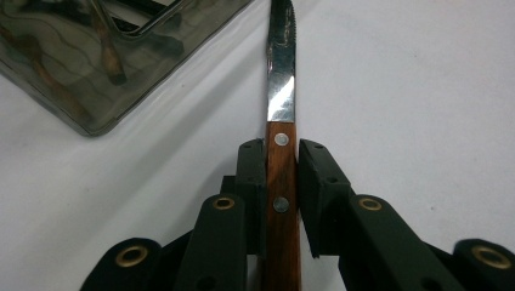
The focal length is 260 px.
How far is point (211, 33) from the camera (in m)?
0.14
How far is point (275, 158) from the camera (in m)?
0.09
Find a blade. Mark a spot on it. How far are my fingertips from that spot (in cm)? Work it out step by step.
Where the fingertips would meet: at (280, 163), depth ≈ 11.4 cm
Blade: at (281, 33), depth ≈ 14.2 cm
Forward = object depth − fingertip depth = 14.2 − 11.4 = 2.8 cm
Right of the fingertips ≈ 0.3 cm
Down from the fingertips ≈ -6.8 cm
Total distance = √(forward² + right² + down²) = √(2.8² + 0.3² + (-6.8)²) = 7.4 cm
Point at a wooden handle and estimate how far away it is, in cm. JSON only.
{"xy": [281, 266], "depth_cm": 7.6}
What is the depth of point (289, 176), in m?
0.09
